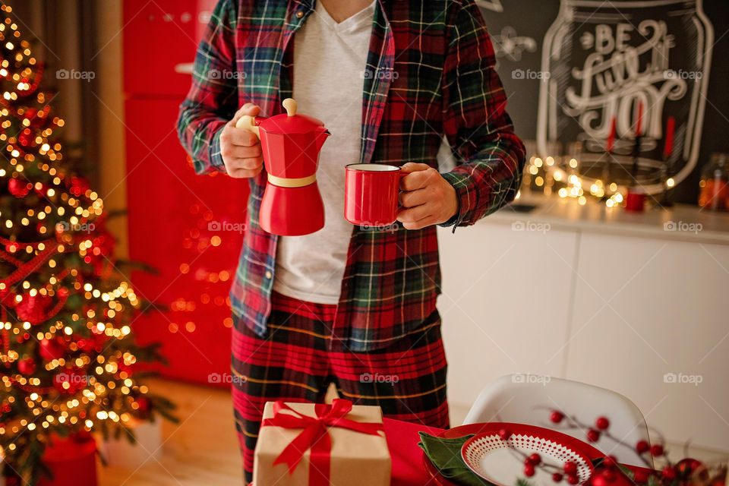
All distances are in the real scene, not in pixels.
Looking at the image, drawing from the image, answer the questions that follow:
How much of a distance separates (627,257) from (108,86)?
2282mm

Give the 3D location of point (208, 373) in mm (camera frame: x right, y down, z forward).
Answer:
(-704, 587, 2730)

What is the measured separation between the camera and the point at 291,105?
950mm

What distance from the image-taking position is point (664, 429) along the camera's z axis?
2342 mm

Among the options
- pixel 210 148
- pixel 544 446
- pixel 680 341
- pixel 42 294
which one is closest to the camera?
pixel 544 446

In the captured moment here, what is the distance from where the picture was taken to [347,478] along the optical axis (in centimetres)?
78

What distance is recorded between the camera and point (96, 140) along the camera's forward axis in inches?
108

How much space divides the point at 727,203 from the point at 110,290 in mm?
2375

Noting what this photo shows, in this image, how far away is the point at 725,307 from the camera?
2.20 metres

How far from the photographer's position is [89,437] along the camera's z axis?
6.57 ft

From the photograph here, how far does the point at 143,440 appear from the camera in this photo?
2211mm

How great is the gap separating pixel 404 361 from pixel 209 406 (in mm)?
1656

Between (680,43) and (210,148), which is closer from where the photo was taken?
(210,148)

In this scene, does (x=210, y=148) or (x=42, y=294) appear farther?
(x=42, y=294)

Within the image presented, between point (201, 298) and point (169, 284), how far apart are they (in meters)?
0.17

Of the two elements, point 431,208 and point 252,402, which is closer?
point 431,208

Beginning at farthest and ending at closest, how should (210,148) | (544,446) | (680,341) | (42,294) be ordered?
(680,341)
(42,294)
(210,148)
(544,446)

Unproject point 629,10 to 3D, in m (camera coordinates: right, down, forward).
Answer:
(1.12, -0.98, 2.56)

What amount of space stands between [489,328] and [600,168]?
0.90 metres

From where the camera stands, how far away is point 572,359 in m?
2.39

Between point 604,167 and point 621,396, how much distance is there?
1.68 metres

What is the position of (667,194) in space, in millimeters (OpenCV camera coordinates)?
(1281, -204, 2562)

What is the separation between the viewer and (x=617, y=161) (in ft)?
8.70
